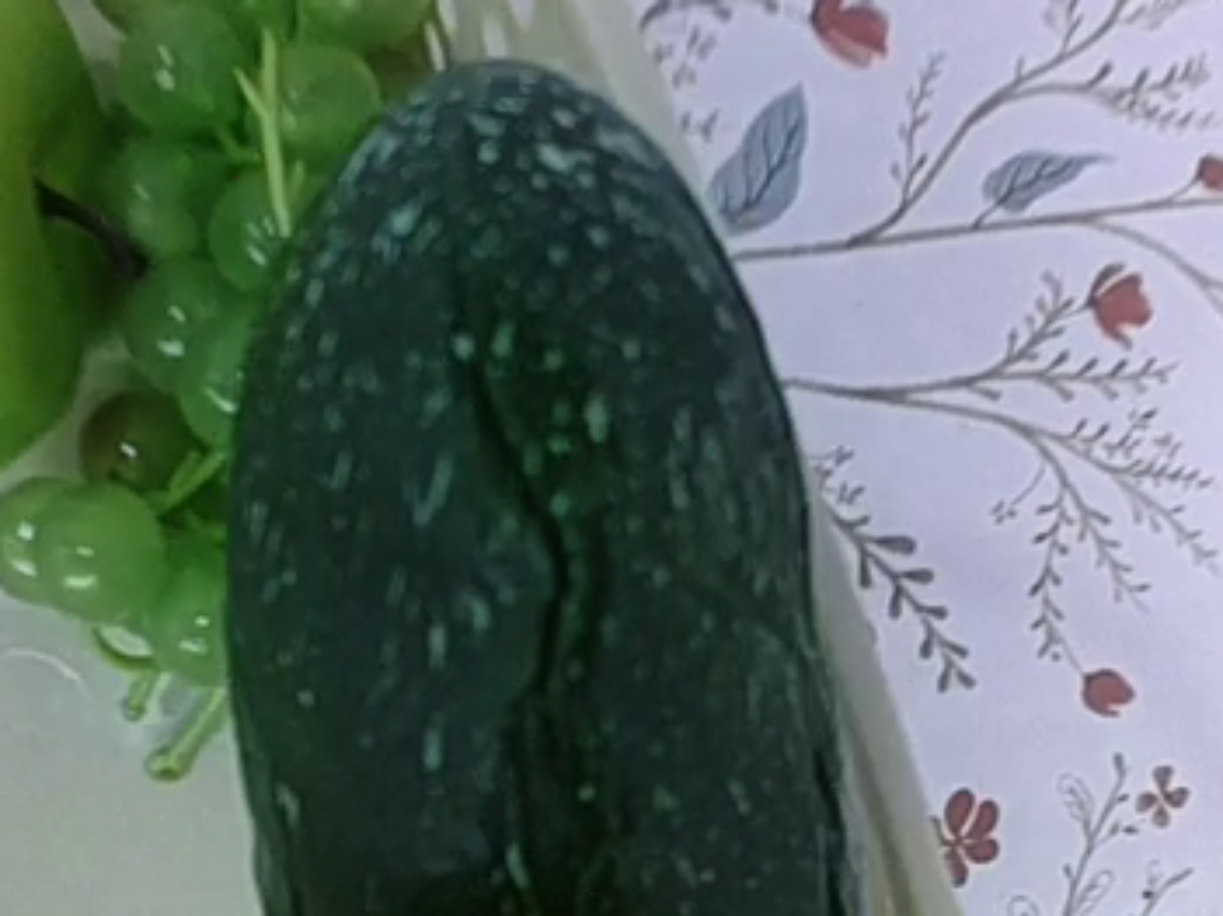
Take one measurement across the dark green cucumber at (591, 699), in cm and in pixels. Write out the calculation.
True span ≈ 3.5 cm
Endpoints: (243, 748), (822, 668)
Apparent span = √((822 − 243)² + (748 − 668)²) = 585 px
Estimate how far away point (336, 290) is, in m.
0.06
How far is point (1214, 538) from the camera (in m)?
0.21
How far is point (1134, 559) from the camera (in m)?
0.21
